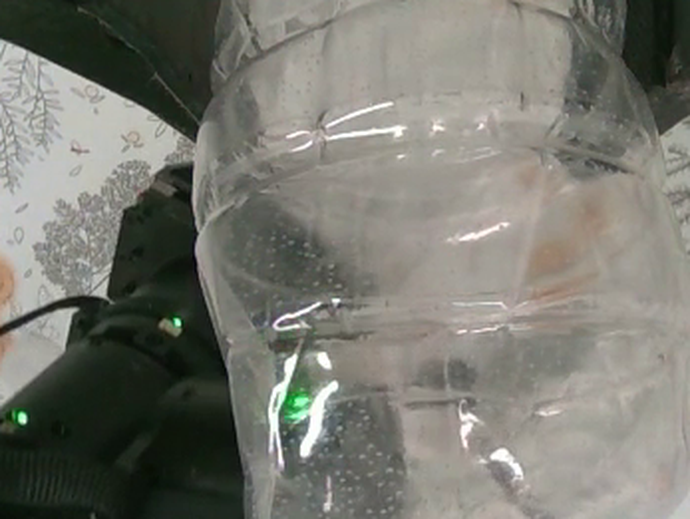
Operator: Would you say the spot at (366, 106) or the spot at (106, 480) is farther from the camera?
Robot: The spot at (106, 480).
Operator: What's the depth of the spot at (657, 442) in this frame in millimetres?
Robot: About 77 mm.
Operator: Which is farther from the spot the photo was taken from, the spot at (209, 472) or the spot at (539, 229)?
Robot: The spot at (209, 472).
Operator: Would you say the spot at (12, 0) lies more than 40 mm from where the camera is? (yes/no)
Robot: Yes.
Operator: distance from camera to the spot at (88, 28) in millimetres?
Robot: About 82 mm.
